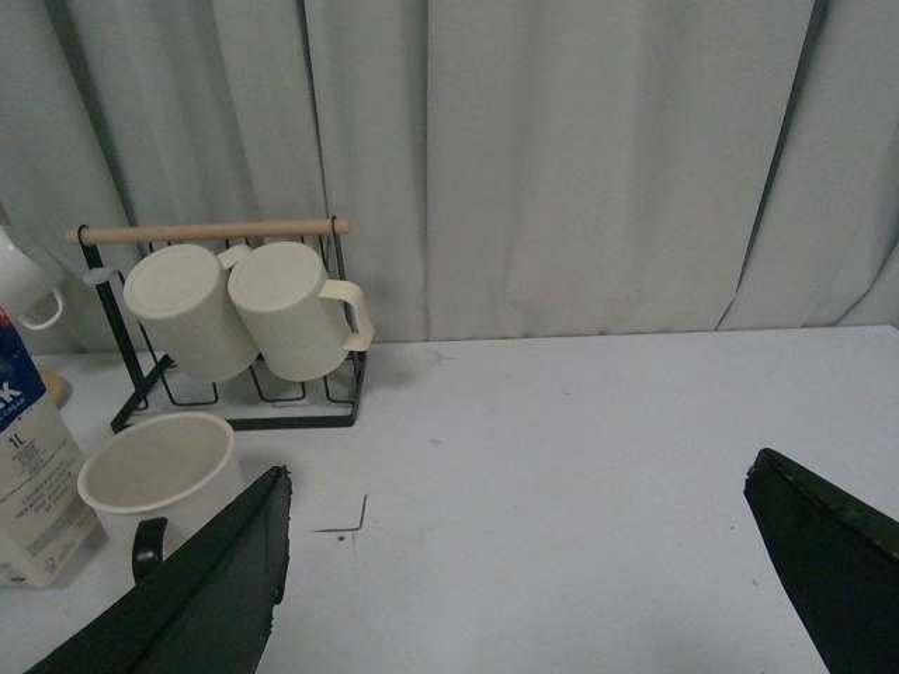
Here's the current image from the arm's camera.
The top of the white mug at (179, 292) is 17.2 cm above the table.
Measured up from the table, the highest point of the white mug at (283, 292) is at 16.9 cm.
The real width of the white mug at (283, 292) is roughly 8.4 cm.
